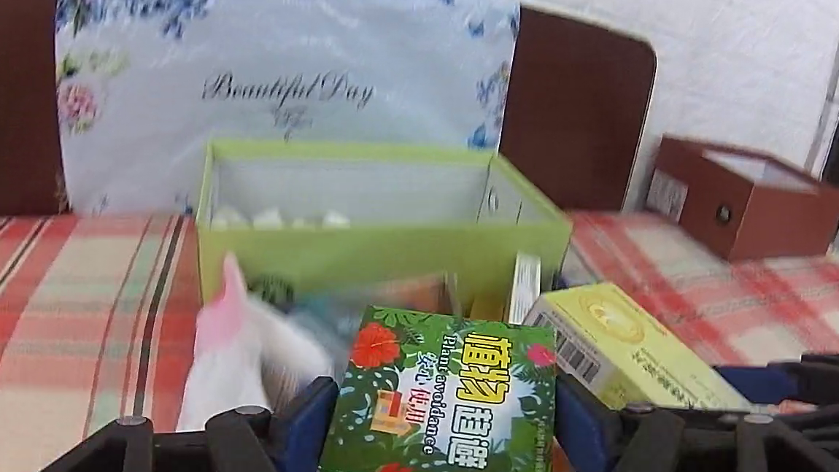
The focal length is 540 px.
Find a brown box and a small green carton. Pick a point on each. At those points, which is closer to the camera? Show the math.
Brown box: at (742, 202), depth ≈ 58.5 cm
Small green carton: at (442, 426), depth ≈ 13.2 cm
Compare the depths: 13.2 < 58.5
Closer to the camera: small green carton
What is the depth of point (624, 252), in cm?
59.3
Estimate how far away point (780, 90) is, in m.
0.770
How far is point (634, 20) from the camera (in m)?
0.624
